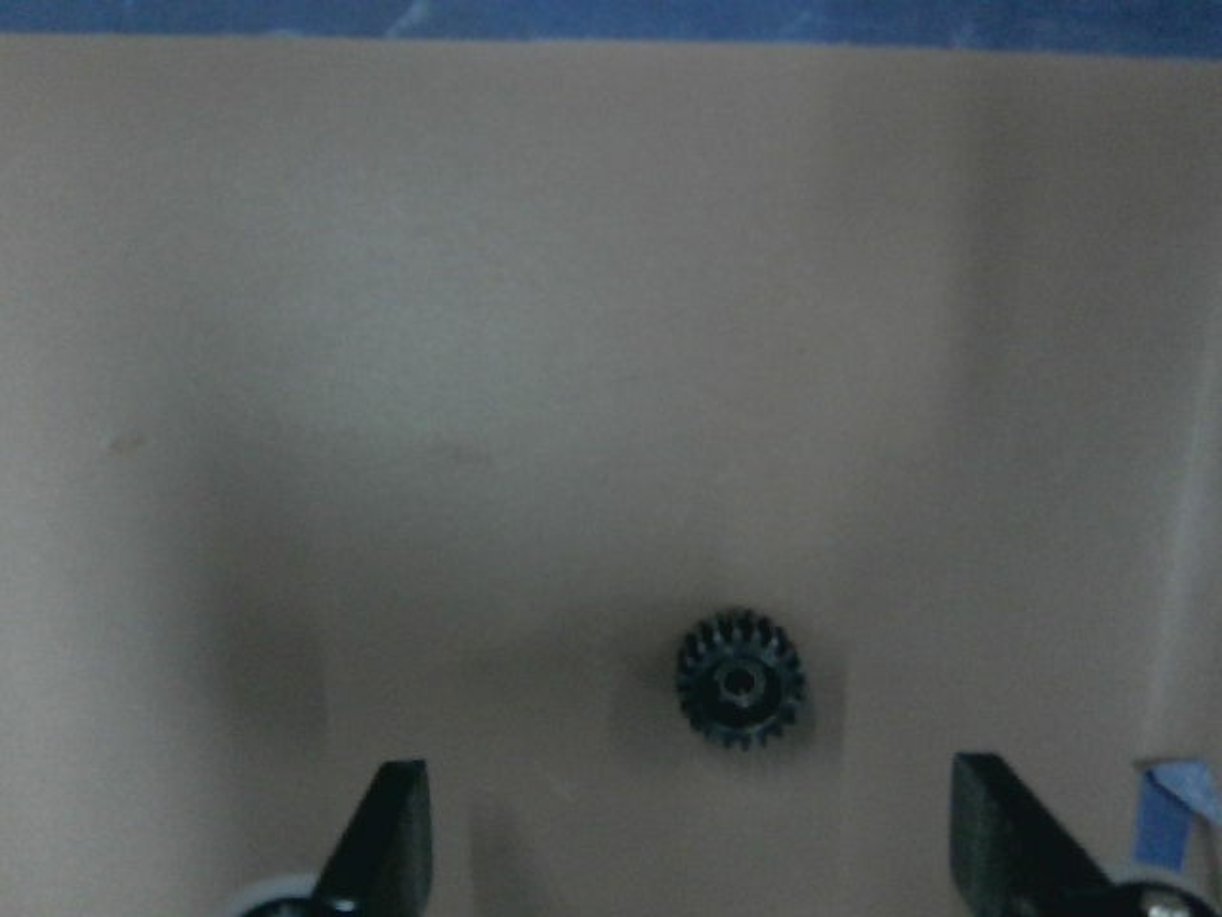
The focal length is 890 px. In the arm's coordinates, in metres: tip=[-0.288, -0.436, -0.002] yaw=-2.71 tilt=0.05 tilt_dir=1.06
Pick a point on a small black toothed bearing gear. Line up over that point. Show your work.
Small black toothed bearing gear: pixel (743, 677)
Going straight down, the gripper lands at: (684, 766)
Error right in the image: about 0.011 m
Error up in the image: about 0.018 m
Image right, in the arm's axes = (cos(yaw), sin(yaw)) = (cos(-2.71), sin(-2.71)) = (-0.908, -0.418)
Image up, in the arm's axes = (-sin(yaw), cos(yaw)) = (0.418, -0.908)
Move = error right * image right + error up * image up = 0.011 * (-0.908, -0.418) + 0.018 * (0.418, -0.908) = (-0.002, -0.021) m
Target = tip + move = (-0.288, -0.436) + (-0.002, -0.021) = (-0.290, -0.457) m
Distance to move = sqrt((-0.002)^2 + (-0.021)^2) = 0.021 m
Lined up to begin with (within 0.02 m)? 0.021 >= 0.02, so no
